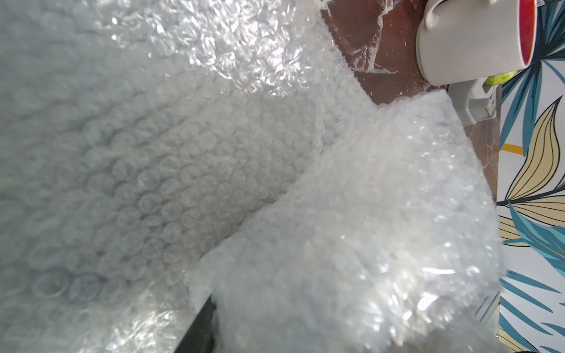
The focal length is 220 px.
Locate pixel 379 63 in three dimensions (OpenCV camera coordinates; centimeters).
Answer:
(9.5, -10.4, 22.2)

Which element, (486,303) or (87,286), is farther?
(486,303)

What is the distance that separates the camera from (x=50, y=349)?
9.0 centimetres

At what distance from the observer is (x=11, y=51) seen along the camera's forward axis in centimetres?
7.4

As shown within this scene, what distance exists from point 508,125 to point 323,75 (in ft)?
2.009

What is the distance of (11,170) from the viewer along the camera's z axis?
0.254 ft

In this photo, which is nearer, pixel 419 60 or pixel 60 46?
pixel 60 46

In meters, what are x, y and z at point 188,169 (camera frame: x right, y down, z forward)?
(-0.051, -0.004, 0.117)

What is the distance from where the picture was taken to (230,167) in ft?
0.429

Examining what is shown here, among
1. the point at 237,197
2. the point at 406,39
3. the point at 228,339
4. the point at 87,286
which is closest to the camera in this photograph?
the point at 228,339

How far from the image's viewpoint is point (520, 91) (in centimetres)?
52.2

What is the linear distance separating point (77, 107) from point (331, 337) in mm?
124

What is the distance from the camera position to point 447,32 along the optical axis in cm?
23.3

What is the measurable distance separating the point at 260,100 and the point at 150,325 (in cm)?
13.1

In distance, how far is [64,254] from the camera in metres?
0.089

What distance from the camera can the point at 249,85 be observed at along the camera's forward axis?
133mm

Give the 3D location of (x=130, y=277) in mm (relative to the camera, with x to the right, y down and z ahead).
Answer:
(-74, 46, 106)

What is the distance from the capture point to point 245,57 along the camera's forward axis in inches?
5.10

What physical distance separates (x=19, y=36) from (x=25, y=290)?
0.300 feet

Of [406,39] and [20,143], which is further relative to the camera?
[406,39]

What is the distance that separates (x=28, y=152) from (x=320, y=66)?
172 mm

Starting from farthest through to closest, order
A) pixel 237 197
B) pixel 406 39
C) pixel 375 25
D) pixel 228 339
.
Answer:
pixel 406 39
pixel 375 25
pixel 237 197
pixel 228 339

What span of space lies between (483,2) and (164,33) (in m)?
0.273
